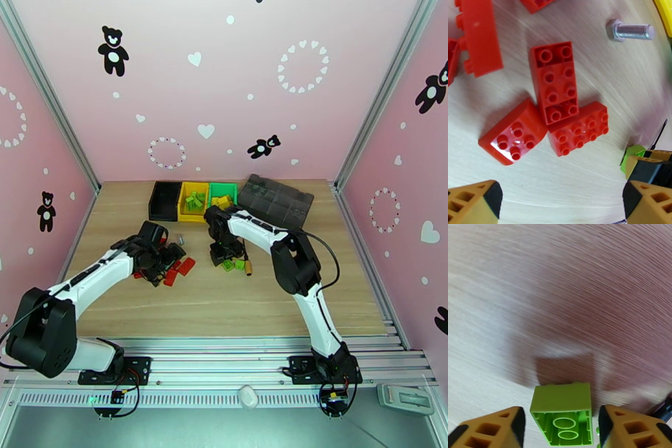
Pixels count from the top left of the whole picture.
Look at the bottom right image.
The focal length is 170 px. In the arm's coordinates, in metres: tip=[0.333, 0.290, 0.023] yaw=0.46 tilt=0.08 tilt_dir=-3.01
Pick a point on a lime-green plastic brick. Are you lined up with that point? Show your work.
Lime-green plastic brick: at (560, 397)
Going straight down, the gripper lands at: (564, 414)
Offset right in the image ≈ -0.003 m
Offset up in the image ≈ 0.015 m
Image right, in the arm's axes = (cos(yaw), sin(yaw)) = (cos(0.46), sin(0.46)) = (0.896, 0.444)
Image up, in the arm's axes = (-sin(yaw), cos(yaw)) = (-0.444, 0.896)
Move = offset right * image right + offset up * image up = -0.003 * (0.896, 0.444) + 0.015 * (-0.444, 0.896) = (-0.009, 0.012) m
Target = tip + move = (0.333, 0.290) + (-0.009, 0.012) = (0.324, 0.302) m
Length of the move = sqrt((-0.009)^2 + 0.012^2) = 0.015 m
Lined up (within 0.02 m)? 0.015 < 0.02, so yes
